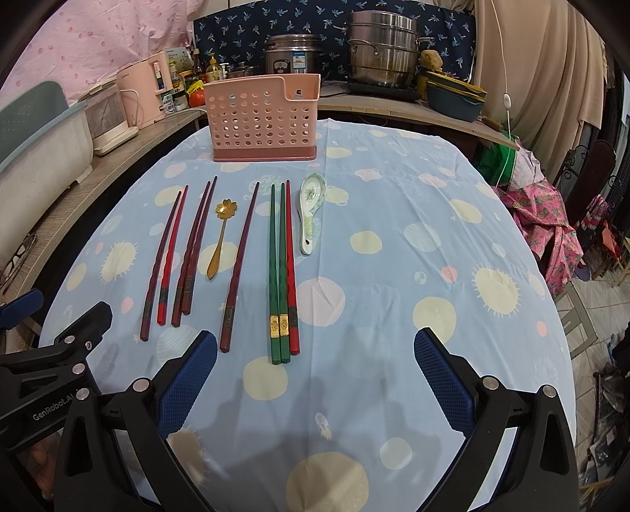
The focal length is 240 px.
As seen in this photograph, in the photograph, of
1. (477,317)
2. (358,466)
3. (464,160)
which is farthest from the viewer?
(464,160)

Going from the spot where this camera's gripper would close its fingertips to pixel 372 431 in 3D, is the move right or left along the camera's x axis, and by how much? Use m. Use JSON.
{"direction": "right", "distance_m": 0.037}

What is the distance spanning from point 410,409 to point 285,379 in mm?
95

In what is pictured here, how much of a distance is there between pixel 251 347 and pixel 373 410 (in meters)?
0.104

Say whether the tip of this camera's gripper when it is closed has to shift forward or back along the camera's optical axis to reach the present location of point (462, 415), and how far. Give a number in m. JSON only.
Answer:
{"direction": "back", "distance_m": 0.069}

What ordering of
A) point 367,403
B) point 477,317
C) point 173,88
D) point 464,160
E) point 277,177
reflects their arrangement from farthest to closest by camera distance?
point 173,88, point 464,160, point 277,177, point 477,317, point 367,403

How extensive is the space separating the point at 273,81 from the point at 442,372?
0.384m

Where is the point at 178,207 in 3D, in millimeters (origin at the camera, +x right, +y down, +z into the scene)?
(-195, -81, 298)

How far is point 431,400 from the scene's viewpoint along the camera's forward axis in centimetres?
14.8

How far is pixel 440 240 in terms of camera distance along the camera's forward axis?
25.9cm

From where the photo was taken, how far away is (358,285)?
21.9cm

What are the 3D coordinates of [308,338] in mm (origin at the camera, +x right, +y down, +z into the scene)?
(-6, 58, 187)

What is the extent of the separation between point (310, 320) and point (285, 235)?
10.4 centimetres

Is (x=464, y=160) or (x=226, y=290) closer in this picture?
(x=226, y=290)

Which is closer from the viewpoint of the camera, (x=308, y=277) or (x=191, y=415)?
(x=191, y=415)

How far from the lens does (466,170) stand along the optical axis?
1.309 ft

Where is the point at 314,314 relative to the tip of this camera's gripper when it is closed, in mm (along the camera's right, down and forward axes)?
(-3, 5, 72)

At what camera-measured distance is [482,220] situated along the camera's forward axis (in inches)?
11.43

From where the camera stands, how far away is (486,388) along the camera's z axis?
2.37 inches

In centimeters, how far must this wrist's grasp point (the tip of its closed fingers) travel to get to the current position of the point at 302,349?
6.0

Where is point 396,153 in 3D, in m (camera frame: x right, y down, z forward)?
(0.152, -0.211, 0.415)

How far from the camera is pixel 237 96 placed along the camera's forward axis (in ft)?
0.964

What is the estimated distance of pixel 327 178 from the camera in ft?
1.102

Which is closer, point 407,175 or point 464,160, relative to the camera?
point 407,175

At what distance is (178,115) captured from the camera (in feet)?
1.863

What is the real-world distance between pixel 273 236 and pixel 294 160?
19.2cm

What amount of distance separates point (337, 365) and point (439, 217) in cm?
22.9
